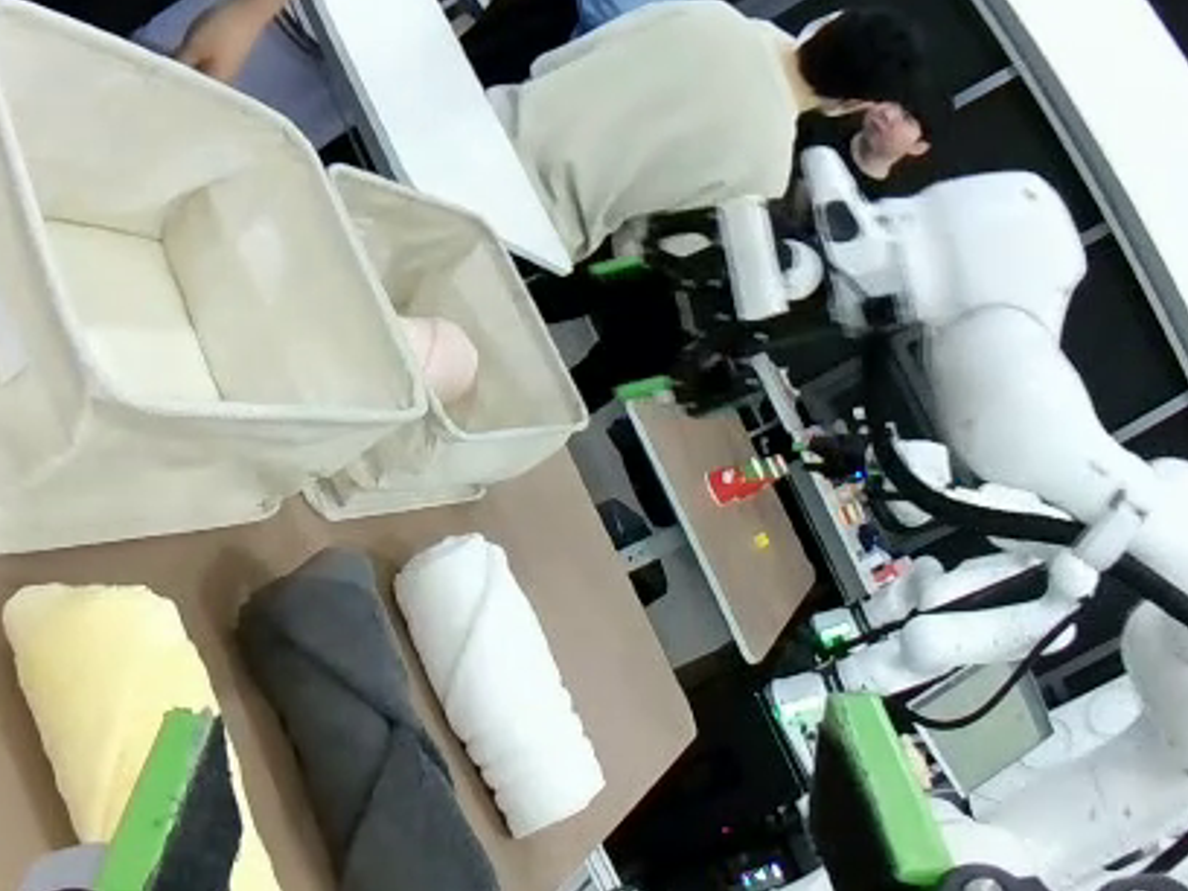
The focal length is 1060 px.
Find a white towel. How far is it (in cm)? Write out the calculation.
Pixel: (476, 636)
Edges: (436, 544), (562, 820)
Span in the image = √((562 − 436)² + (820 − 544)²) = 303 px
Actual span ≈ 21.0 cm
Distance = focal length × actual span / span in the image = 1060 × 21.0 / 303 = 73.5 cm
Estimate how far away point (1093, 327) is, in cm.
393.8
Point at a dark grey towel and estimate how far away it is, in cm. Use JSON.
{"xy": [321, 650], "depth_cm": 53.1}
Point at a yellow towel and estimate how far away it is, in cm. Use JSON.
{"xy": [109, 659], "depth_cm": 40.1}
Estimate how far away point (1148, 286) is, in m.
3.72
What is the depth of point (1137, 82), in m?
3.50
